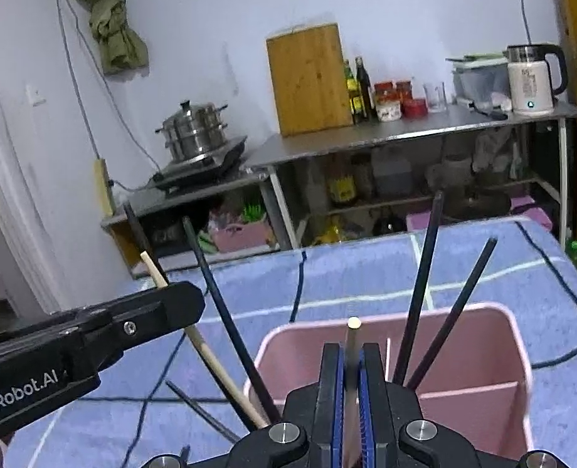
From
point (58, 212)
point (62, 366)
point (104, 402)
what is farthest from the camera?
point (58, 212)

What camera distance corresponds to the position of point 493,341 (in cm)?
19.6

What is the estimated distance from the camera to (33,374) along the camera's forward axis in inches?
2.82

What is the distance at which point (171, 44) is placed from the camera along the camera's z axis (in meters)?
1.564

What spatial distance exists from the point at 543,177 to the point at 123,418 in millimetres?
1580

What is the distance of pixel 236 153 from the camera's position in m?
1.488

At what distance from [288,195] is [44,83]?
1.072 meters

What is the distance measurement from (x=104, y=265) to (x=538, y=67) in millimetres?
1701

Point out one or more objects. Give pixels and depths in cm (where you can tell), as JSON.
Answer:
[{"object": "black chopsticks", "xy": [421, 291]}, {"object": "pink basket", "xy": [481, 347], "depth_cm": 20.2}]

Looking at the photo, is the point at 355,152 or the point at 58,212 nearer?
the point at 58,212

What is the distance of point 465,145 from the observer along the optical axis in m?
1.447

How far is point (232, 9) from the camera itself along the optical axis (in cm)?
146.4

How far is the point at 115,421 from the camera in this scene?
0.389 m

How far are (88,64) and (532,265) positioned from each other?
1.755 m

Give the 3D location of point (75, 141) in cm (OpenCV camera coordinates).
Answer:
(-85.3, -37.3, 133.6)

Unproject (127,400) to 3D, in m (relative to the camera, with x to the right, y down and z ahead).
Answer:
(-0.207, 0.199, 0.417)

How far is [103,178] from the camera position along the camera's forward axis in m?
1.412

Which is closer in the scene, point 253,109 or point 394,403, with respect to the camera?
point 394,403
